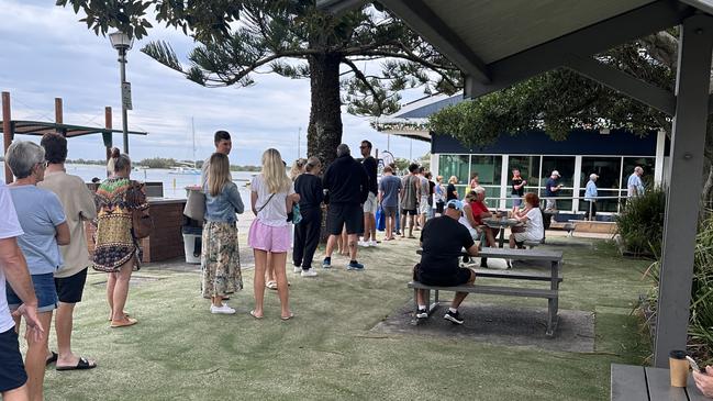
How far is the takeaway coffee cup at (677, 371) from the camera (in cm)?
236.7
